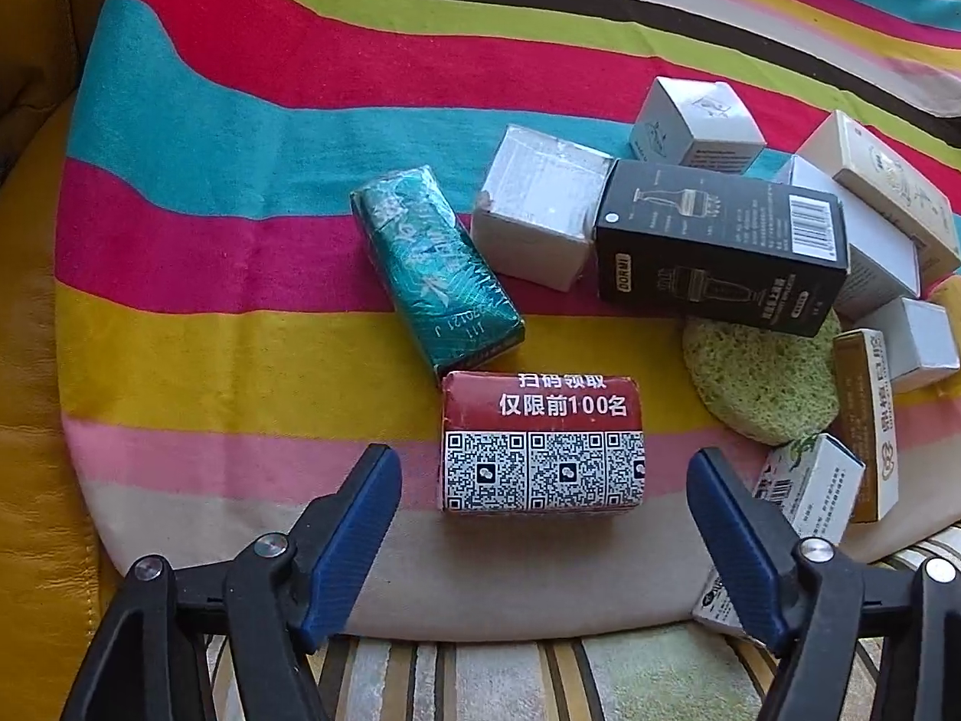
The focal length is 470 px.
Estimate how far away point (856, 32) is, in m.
0.38
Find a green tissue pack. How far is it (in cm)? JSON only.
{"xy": [436, 271], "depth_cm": 14.0}
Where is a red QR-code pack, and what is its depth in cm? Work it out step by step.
Pixel: (542, 446)
Edges: (543, 373), (543, 513)
Apparent size = 513 - 373 = 140 px
True size ≈ 3.9 cm
Distance from the camera = focal length · true size / apparent size = 470 · 3.9 / 140 = 13.1 cm
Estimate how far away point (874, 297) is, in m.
0.18
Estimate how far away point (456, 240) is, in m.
0.14
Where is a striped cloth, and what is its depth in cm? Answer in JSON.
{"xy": [258, 87], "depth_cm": 17.1}
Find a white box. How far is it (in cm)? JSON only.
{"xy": [539, 217], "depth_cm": 14.5}
